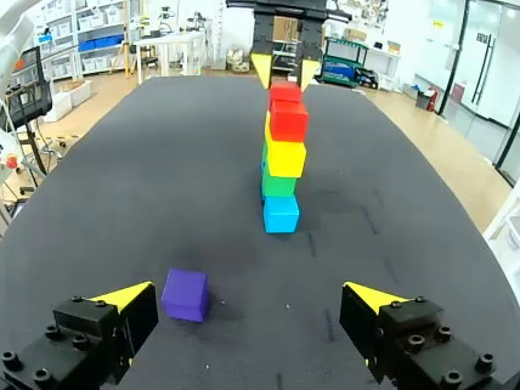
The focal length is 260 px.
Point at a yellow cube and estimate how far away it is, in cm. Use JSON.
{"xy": [287, 157], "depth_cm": 23.1}
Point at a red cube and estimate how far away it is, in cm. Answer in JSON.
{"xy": [289, 119], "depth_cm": 22.1}
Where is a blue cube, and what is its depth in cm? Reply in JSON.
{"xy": [281, 210], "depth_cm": 25.2}
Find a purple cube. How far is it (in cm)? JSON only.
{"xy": [186, 297], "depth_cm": 17.1}
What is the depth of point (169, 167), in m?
0.342
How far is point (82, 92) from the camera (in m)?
2.465
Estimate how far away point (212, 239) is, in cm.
25.4
